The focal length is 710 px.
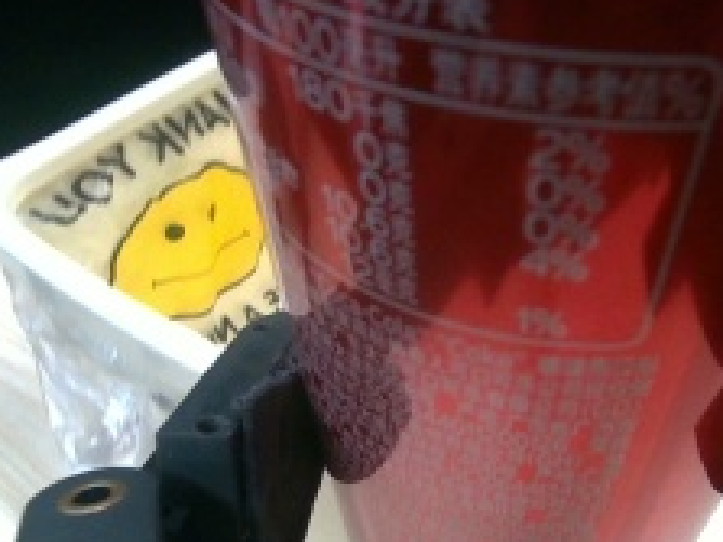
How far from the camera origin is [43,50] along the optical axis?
1370 mm

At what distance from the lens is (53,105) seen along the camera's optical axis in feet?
4.677

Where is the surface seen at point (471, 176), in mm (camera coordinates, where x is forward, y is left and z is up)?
(44, -7, 6)

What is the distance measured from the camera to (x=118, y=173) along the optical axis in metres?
0.288

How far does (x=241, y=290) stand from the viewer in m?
0.361

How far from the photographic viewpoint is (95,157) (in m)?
0.278

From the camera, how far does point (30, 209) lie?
0.263m

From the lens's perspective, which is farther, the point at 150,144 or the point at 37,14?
the point at 37,14

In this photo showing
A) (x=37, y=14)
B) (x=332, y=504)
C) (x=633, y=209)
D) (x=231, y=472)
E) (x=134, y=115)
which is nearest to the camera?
(x=633, y=209)

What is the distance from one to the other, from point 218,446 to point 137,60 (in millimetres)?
1551

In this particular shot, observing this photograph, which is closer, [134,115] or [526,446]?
[526,446]

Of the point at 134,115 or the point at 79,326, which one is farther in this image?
the point at 134,115

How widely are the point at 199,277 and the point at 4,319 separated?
0.152 m

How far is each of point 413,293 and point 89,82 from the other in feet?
5.038

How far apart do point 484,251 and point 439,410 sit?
0.061 ft

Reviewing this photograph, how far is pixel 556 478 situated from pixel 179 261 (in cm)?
28.1

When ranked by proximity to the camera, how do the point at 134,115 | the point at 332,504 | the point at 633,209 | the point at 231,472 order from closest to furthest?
the point at 633,209, the point at 231,472, the point at 332,504, the point at 134,115

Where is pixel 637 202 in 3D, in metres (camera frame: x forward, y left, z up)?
(0.042, -0.017, 0.004)

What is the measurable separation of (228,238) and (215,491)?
277mm

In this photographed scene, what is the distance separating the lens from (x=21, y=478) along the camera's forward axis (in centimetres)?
34.1

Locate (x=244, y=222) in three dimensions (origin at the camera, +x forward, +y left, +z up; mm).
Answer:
(345, 53, 23)

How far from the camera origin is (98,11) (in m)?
1.405

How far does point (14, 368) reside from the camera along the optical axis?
0.393m
